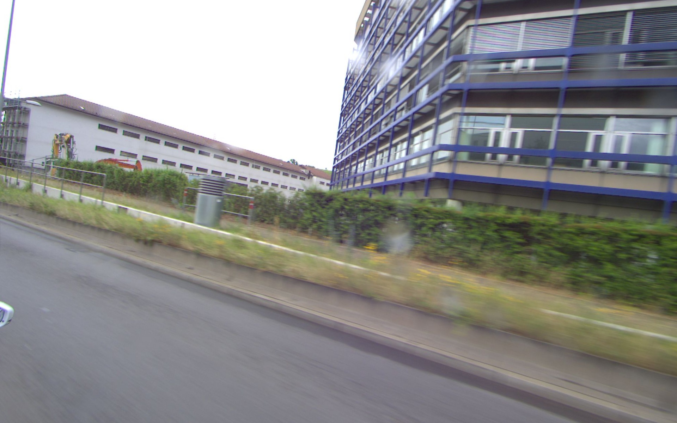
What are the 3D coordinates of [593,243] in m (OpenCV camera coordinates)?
(6.62, 0.57, 9.09)

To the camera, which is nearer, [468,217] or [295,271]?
[295,271]

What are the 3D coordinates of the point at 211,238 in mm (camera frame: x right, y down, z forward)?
(-3165, 417, 8559)

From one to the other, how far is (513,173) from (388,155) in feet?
31.8

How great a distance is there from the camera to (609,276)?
29.1 feet

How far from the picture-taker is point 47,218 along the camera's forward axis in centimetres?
1152

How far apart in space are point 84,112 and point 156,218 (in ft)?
181

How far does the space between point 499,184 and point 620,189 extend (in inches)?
160

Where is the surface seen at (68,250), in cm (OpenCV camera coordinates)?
(-667, 71, 853)

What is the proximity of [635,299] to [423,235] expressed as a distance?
5.67 m

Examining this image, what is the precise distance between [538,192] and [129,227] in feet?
48.2

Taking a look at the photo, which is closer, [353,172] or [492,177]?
[492,177]

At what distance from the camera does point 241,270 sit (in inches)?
263

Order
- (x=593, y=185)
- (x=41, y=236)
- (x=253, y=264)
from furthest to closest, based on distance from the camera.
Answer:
(x=593, y=185)
(x=41, y=236)
(x=253, y=264)

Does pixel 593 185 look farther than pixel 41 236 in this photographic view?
Yes

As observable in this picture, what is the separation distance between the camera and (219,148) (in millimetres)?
76477

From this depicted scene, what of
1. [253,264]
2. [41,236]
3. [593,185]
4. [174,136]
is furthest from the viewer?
[174,136]

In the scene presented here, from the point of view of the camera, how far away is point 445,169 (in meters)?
16.3

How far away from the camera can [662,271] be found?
8350mm

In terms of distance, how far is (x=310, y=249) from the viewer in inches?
326

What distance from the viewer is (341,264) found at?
24.3 ft

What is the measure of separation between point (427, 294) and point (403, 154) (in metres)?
18.6

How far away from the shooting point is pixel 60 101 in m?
52.1
